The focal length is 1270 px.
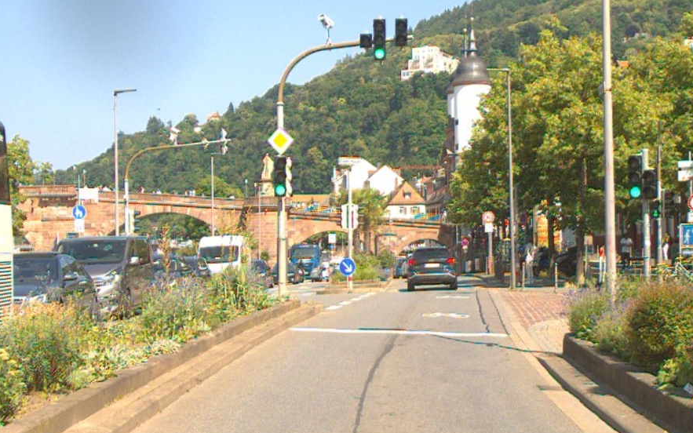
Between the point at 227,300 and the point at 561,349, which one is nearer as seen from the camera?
the point at 561,349

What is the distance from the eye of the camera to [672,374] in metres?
11.0

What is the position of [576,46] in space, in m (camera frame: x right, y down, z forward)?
(7.95, -5.59, 44.01)

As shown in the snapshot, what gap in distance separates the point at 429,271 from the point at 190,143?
10764 millimetres

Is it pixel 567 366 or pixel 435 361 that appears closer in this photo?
pixel 567 366

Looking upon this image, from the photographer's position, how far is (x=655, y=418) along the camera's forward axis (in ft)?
34.8

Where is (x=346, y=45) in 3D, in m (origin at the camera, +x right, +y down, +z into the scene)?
(0.01, -3.49, 27.28)

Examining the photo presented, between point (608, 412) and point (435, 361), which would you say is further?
point (435, 361)

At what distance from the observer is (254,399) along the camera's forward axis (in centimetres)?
1227

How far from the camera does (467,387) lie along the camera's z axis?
13.5 meters

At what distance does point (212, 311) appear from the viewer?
17.7 meters

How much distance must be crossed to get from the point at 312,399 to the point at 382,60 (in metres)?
15.8

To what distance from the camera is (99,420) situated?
9.88 metres

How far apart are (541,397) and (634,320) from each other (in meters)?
1.17

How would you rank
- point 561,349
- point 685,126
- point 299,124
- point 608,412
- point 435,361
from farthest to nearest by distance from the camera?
1. point 685,126
2. point 299,124
3. point 561,349
4. point 435,361
5. point 608,412

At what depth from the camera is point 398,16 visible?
87.7 feet

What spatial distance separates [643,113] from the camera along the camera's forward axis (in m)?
42.9

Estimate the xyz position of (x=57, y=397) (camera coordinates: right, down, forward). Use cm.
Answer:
(-251, 150, 1098)

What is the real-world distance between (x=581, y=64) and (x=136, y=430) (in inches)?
1458

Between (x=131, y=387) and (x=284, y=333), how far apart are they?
9.22 m

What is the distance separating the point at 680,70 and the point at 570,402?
36727mm

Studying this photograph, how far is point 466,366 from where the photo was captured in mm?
15832

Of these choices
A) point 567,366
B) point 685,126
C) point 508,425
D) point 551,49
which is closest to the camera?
point 508,425
